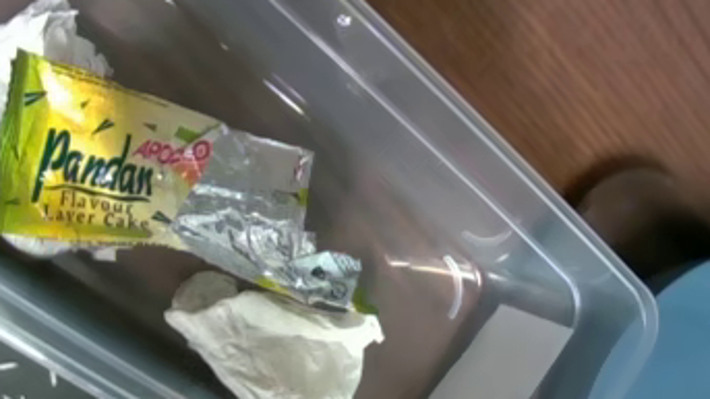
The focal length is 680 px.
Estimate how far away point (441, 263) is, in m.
0.325
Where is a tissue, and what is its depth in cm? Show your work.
Location: (272, 348)
Edge pixels: (166, 316), (356, 388)
Span in the image = sqrt((356 - 166)^2 + (388 - 316)^2) = 203 px
Actual span ≈ 8.1 cm
Distance from the camera = focal length * actual span / span in the image = 680 * 8.1 / 203 = 27.1 cm
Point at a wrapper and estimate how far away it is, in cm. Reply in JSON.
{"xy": [116, 162], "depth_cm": 22.7}
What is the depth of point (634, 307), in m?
0.246
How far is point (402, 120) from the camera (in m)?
0.234
